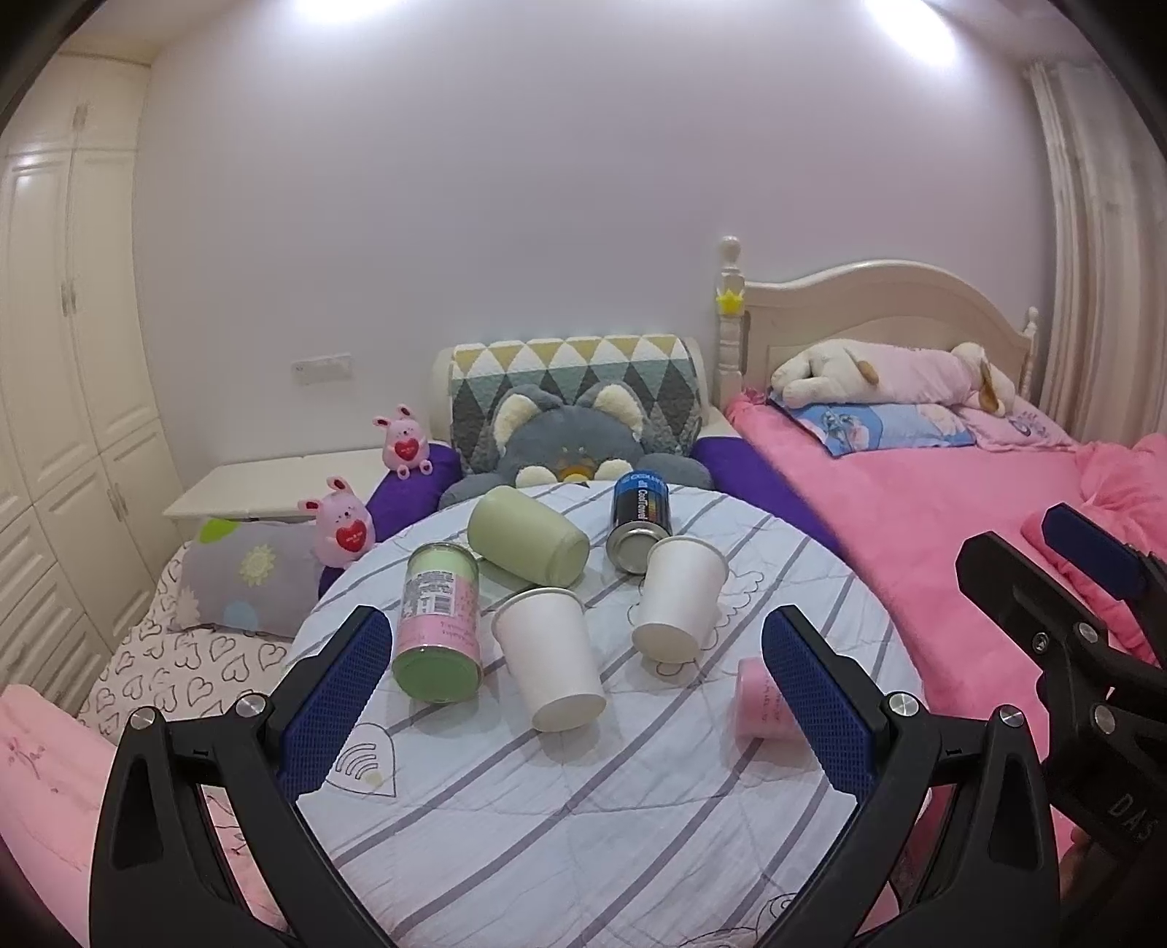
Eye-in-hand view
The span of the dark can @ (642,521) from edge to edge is 57 mm.
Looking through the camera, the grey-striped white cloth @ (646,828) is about 205 mm away.
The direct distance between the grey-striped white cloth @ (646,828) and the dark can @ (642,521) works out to 265 mm.
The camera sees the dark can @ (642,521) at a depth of 410 mm.
